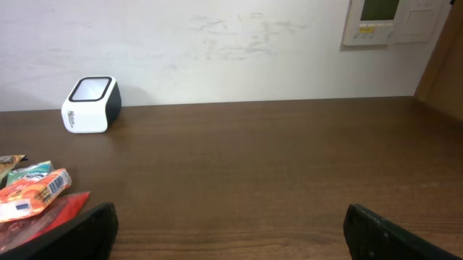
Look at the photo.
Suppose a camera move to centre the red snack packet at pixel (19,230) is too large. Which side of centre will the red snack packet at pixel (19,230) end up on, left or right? right
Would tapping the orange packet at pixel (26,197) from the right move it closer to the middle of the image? no
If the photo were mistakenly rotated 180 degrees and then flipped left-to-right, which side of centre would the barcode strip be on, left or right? left
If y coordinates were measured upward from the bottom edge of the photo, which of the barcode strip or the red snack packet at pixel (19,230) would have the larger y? the barcode strip
